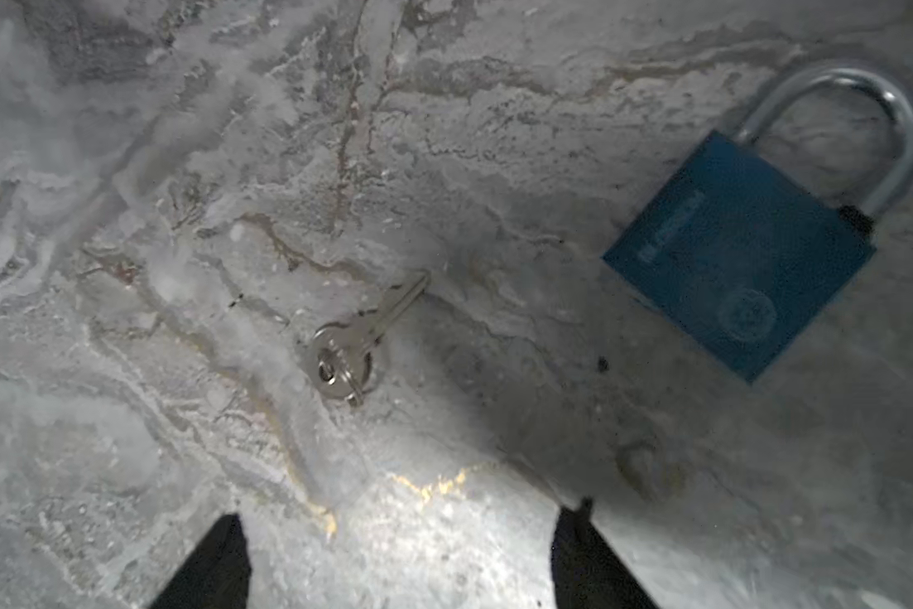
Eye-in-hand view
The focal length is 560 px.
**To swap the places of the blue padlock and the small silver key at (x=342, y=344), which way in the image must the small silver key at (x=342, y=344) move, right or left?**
Right.

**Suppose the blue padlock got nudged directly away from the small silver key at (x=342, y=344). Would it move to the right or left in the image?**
Right.

